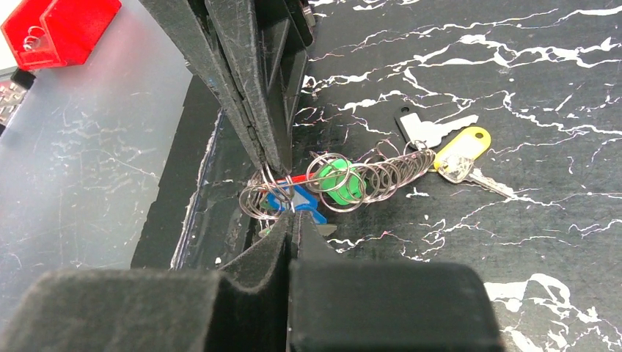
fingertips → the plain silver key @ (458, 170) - 14.6 cm
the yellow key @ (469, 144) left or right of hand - right
